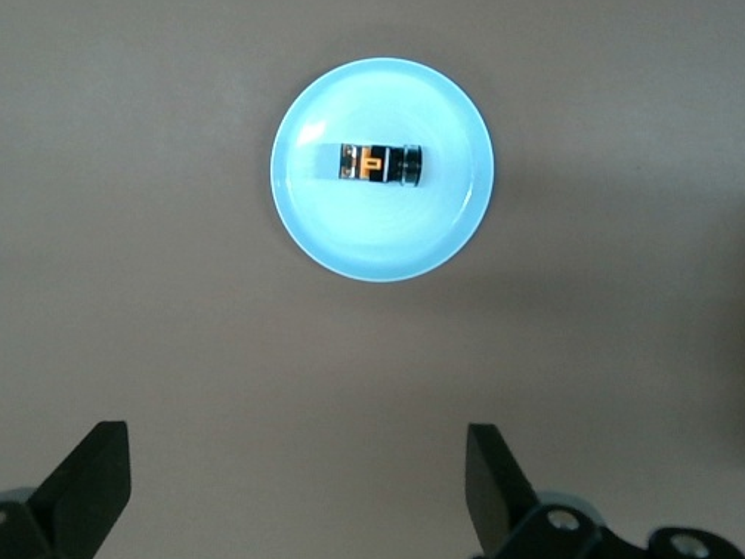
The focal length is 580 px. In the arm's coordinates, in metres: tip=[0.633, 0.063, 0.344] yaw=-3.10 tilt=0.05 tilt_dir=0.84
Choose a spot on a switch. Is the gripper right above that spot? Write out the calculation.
Switch: at (382, 164)
Spot straight below the gripper: (335, 264)
Gap right in the image ≈ 0.041 m
Gap up in the image ≈ 0.083 m
Image right, in the arm's axes = (cos(yaw), sin(yaw)) = (cos(-3.10), sin(-3.10)) = (-0.999, -0.042)
Image up, in the arm's axes = (-sin(yaw), cos(yaw)) = (0.042, -0.999)
Move = gap right · image right + gap up · image up = 0.041 · (-0.999, -0.042) + 0.083 · (0.042, -0.999) = (-0.037, -0.085) m
New position = tip + move = (0.633, 0.063) + (-0.037, -0.085) = (0.596, -0.022) m
Distance to move = √((-0.037)² + (-0.085)²) = 0.093 m
Lined up (within 0.02 m)? 0.093 ≥ 0.02, so no
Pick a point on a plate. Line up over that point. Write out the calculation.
Plate: at (373, 232)
Spot straight below the gripper: (335, 264)
Gap right in the image ≈ 0.033 m
Gap up in the image ≈ 0.025 m
Image right, in the arm's axes = (cos(yaw), sin(yaw)) = (cos(-3.10), sin(-3.10)) = (-0.999, -0.042)
Image up, in the arm's axes = (-sin(yaw), cos(yaw)) = (0.042, -0.999)
Move = gap right · image right + gap up · image up = 0.033 · (-0.999, -0.042) + 0.025 · (0.042, -0.999) = (-0.032, -0.026) m
New position = tip + move = (0.633, 0.063) + (-0.032, -0.026) = (0.601, 0.037) m
Distance to move = √((-0.032)² + (-0.026)²) = 0.041 m
Already lined up (within 0.02 m)? 0.041 ≥ 0.02, so no
